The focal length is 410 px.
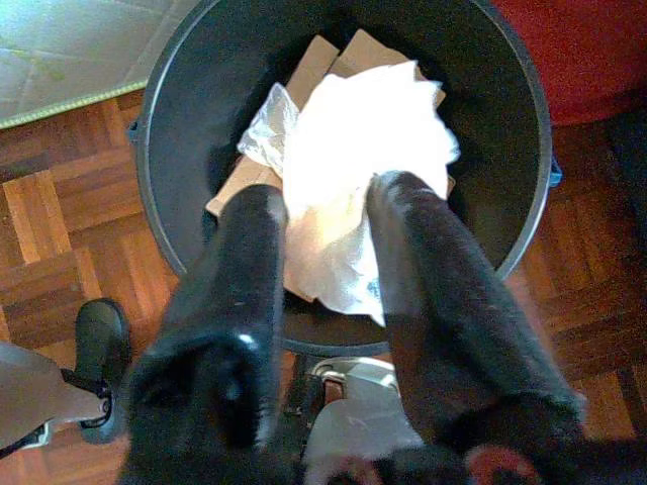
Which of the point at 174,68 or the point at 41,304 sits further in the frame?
the point at 41,304

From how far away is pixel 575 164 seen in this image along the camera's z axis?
0.578m

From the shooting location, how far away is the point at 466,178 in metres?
0.400

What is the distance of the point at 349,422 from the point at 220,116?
298 mm

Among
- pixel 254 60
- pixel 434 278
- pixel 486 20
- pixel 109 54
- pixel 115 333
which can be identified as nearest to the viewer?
pixel 434 278

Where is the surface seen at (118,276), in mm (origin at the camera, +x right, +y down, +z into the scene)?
(-297, 56, 593)

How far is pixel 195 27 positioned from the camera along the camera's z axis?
29.2 centimetres

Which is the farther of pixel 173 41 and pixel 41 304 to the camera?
pixel 41 304

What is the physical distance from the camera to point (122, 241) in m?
0.593

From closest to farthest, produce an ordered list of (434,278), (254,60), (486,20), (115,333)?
1. (434,278)
2. (486,20)
3. (254,60)
4. (115,333)

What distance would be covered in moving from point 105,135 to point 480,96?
51.5 centimetres

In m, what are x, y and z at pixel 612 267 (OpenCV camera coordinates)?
(0.410, 0.042, 0.578)

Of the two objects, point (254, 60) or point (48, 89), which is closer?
point (254, 60)

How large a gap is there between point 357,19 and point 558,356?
0.525m

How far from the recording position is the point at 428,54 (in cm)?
35.5

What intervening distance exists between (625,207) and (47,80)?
787mm

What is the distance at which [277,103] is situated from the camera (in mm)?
416

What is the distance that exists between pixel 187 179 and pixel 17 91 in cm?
33.6

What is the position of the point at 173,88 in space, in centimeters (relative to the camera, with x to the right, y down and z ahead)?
(-11.3, -11.2, 30.6)

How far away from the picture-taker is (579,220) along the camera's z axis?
58.0 cm

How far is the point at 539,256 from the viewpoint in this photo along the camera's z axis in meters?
0.585

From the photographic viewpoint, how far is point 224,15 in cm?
30.3

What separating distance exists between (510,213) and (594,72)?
254mm
